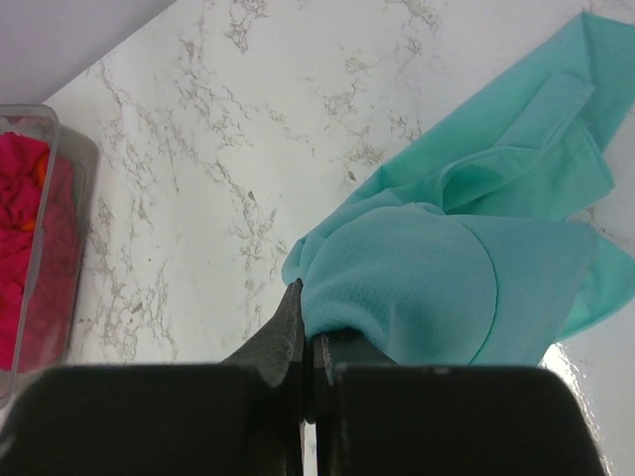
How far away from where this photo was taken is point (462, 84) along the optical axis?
0.369 meters

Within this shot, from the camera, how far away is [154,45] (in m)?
0.560

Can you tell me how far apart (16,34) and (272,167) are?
17.05 inches

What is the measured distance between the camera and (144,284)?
0.537 meters

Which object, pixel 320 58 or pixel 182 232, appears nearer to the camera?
pixel 320 58

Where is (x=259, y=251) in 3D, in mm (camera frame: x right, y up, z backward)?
(-66, -15, -458)

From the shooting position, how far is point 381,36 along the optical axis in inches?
16.07

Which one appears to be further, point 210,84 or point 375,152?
point 210,84

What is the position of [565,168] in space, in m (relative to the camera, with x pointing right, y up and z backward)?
(0.199, 0.057, -0.307)

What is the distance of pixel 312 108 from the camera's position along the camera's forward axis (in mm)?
440

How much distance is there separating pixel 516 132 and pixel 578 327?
0.535 ft

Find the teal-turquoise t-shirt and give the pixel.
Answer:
[446, 278]

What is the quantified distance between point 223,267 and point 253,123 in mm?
180

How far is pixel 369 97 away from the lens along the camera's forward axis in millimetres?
410

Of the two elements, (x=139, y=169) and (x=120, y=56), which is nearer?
(x=139, y=169)

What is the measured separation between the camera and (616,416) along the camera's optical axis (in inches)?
11.93

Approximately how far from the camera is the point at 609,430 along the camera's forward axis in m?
0.304

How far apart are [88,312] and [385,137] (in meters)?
0.506
